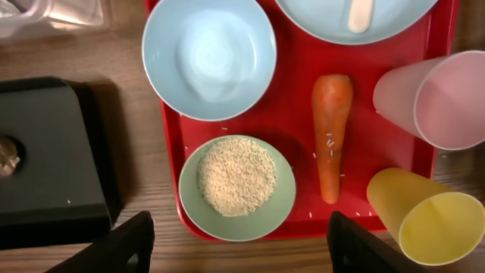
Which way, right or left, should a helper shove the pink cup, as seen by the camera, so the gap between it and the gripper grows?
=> right
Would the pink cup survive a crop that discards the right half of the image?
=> no
